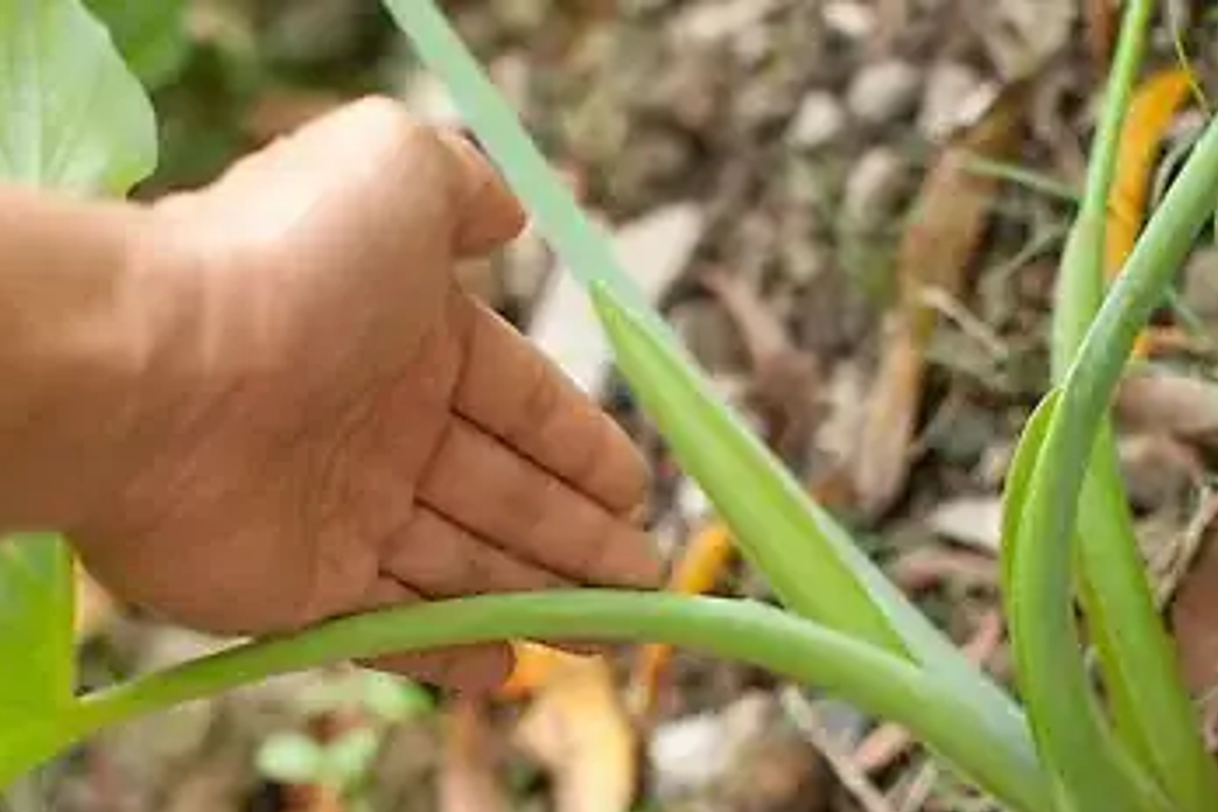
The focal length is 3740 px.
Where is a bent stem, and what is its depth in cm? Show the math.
Position in the image: (645, 628)
Opposite edges: (78, 705), (1030, 754)
Size in pixels = √((1030 − 78)² + (754 − 705)²) = 953 px
Actual size ≈ 17.4 cm
Depth = focal length × actual size ÷ size in pixels = 3740 × 17.4 ÷ 953 = 68.3 cm
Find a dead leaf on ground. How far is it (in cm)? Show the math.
Position in the image: (925, 278)
Opposite edges: (862, 509), (1006, 89)
Size in pixels = √((1006 − 862)² + (509 − 89)²) = 444 px
Actual size ≈ 10.2 cm
Depth = focal length × actual size ÷ size in pixels = 3740 × 10.2 ÷ 444 = 85.9 cm
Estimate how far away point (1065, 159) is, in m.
0.853
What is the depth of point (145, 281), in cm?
60.4
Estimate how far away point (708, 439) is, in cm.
72.1
